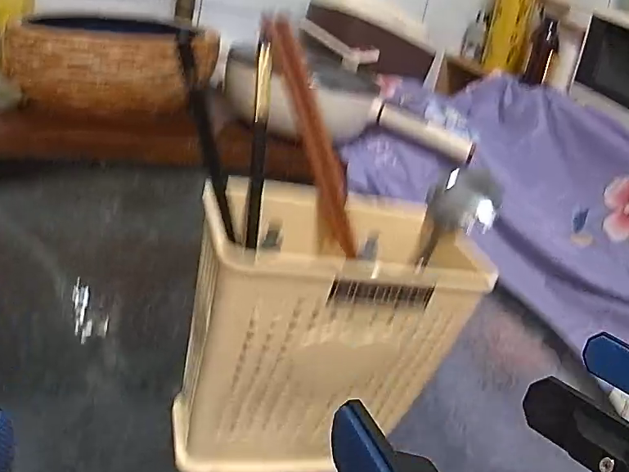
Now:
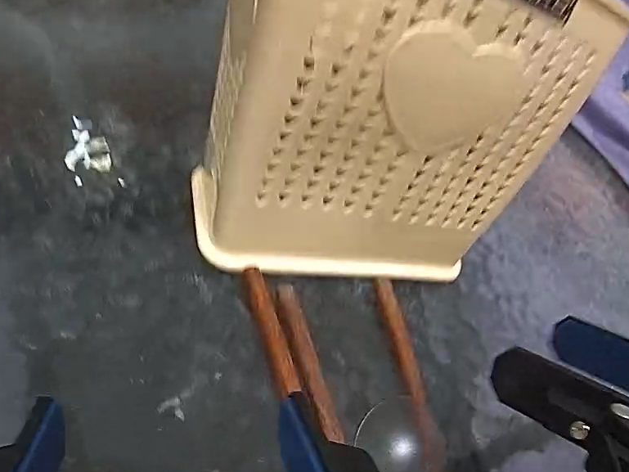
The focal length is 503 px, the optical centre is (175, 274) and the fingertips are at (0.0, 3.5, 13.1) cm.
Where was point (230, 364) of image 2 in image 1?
out of view
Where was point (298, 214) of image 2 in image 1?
[243, 440]
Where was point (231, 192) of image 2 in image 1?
[196, 428]
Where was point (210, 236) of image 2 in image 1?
[184, 449]
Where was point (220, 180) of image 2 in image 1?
[191, 414]
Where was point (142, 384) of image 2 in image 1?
out of view
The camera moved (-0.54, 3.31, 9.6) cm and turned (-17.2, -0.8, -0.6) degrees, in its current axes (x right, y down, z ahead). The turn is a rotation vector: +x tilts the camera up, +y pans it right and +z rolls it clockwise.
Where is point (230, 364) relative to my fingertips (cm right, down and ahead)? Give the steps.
Match in image 1: out of view, so can't triangulate
Depth: about 18.3 cm
Right of the camera = (x - centre x) * depth / focal length = (230 - 175) * 18.3 / 503 = 2.0 cm
Down from the camera = (y - centre y) * depth / focal length = (364 - 274) * 18.3 / 503 = 3.3 cm
Offset = (right, down, depth) - fingertips = (2.0, 3.3, 18.3) - (0.0, 3.5, 13.1) = (2.0, -0.2, 5.2) cm
Is that point where the fingertips would close? no
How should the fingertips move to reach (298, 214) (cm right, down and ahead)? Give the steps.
Match in image 1: (243, 440)
Lens distortion: too large to triangulate
Depth: about 18.6 cm
Right of the camera: about 4.7 cm
Down from the camera: about -2.3 cm
Offset = (right, down, depth) - fingertips = (4.7, -2.3, 18.6) - (0.0, 3.5, 13.1) = (4.7, -5.8, 5.5) cm
Is that point where the fingertips would close? no
